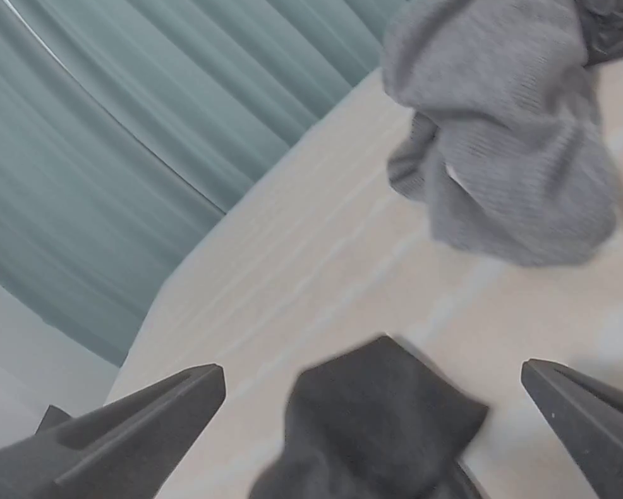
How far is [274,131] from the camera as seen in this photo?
1337mm

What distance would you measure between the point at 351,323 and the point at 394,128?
0.29 metres

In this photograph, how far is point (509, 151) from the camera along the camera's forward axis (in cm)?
11.9

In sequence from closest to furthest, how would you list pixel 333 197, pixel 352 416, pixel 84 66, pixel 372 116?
pixel 352 416, pixel 333 197, pixel 372 116, pixel 84 66

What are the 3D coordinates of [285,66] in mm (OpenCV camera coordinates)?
(-120, -719, 1190)

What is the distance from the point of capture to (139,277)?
5.820 ft

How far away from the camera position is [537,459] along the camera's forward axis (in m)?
0.09

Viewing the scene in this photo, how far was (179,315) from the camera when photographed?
71.9 cm

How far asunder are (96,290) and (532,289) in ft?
7.29

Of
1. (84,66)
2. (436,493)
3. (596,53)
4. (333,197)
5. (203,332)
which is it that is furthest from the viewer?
(84,66)

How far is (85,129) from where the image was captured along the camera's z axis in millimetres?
1319

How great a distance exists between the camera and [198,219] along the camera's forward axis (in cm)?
156.6

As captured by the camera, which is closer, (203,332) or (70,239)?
(203,332)

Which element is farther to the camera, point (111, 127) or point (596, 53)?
point (111, 127)

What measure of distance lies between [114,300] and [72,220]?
542 mm

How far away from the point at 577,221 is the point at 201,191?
1.54m

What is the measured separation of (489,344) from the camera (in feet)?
0.45

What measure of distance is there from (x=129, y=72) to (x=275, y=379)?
4.766 feet

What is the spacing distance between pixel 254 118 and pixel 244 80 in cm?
16.5

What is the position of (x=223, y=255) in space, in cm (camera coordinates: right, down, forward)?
(-19.7, 1.6, 73.3)

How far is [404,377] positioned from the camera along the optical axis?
0.14m

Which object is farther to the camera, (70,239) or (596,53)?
(70,239)

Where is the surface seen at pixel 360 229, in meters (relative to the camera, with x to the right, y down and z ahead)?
(0.046, -0.019, 0.309)
